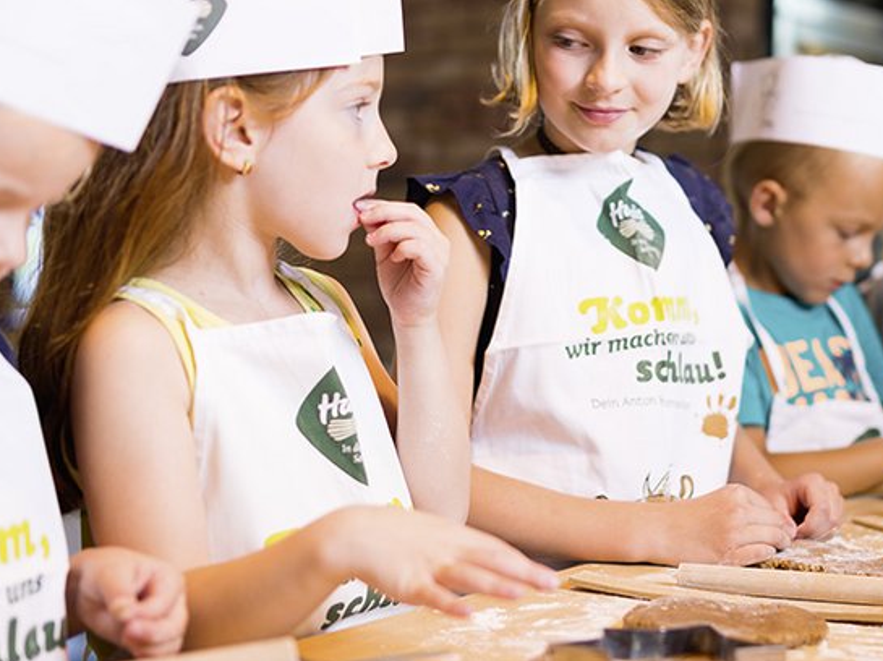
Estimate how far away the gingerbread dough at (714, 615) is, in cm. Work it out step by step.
Edges: (633, 607), (827, 631)
Real span ≈ 15.4 cm
Span in pixels = sqrt((827 - 633)^2 + (631 - 607)^2) = 195 px
Focal length ≈ 1450 px
Depth = focal length * real span / span in pixels = 1450 * 15.4 / 195 = 114.5 cm
